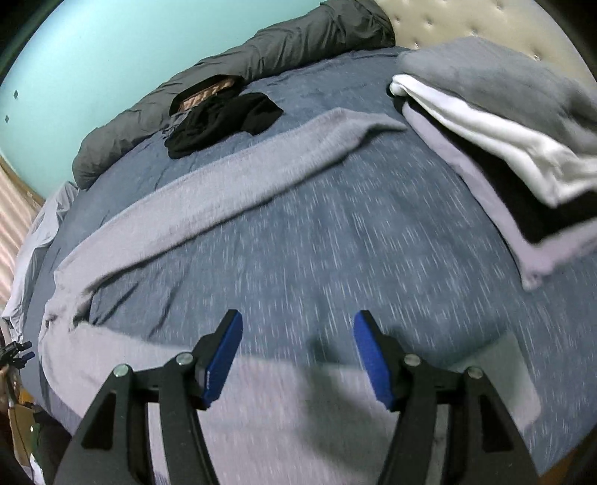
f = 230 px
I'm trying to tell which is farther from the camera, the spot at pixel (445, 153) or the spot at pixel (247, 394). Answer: The spot at pixel (445, 153)
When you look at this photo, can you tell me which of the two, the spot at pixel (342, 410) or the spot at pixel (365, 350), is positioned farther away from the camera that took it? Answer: The spot at pixel (342, 410)
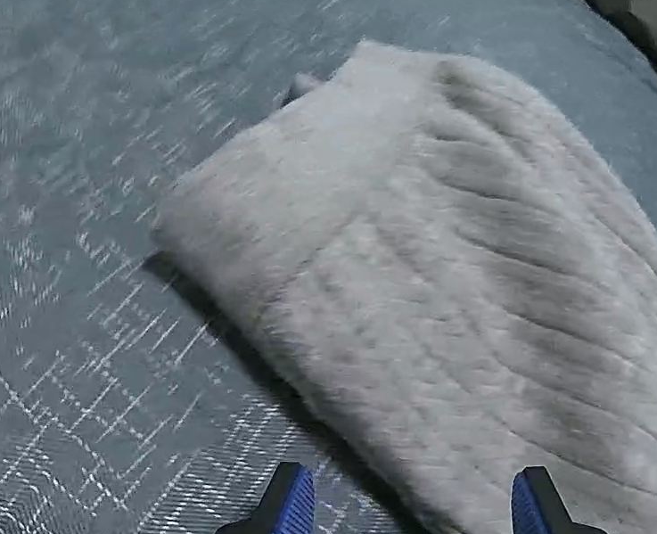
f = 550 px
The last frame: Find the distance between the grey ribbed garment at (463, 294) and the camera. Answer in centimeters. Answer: 16.7 cm
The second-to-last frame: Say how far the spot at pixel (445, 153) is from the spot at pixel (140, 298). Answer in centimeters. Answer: 47.1 cm
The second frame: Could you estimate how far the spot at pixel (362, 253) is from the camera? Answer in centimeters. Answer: 15.7 cm
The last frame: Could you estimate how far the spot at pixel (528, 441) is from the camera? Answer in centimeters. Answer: 15.5 cm
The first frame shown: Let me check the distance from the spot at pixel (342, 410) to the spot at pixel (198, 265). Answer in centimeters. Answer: 24.1 cm
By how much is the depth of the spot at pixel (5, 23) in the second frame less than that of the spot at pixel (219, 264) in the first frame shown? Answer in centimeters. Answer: 8.2 cm
